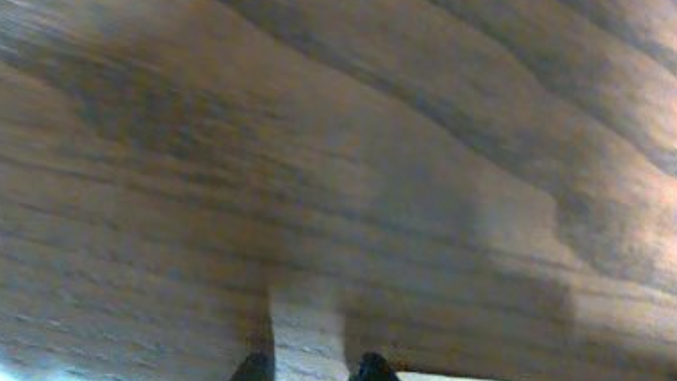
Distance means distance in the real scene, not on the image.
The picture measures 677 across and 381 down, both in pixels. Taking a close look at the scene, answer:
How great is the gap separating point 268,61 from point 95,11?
2.3cm

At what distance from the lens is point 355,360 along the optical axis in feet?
0.331

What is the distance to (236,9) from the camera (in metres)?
0.077

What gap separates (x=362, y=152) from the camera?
0.292 feet

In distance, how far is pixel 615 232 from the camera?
4.32 inches

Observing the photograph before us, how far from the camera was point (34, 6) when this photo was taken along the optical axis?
0.069 metres

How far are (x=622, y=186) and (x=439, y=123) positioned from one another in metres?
0.040

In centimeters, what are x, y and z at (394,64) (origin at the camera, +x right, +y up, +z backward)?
(0.8, 1.9, -8.6)

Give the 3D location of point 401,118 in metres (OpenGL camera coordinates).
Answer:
(0.010, 0.011, -0.089)

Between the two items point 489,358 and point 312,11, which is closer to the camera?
point 312,11

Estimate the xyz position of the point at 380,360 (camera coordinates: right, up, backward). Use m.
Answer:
(0.006, -0.026, -0.089)

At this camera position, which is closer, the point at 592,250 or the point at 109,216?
the point at 109,216

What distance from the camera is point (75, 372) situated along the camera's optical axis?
8.6cm

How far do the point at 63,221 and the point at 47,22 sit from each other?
0.027 m

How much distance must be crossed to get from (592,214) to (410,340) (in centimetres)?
4.0

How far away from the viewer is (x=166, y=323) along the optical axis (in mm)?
88

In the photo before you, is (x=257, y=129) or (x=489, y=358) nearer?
(x=257, y=129)

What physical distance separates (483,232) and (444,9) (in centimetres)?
3.8

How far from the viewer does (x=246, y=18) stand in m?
0.078

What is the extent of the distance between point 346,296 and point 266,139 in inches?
1.19

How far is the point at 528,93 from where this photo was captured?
0.095 metres
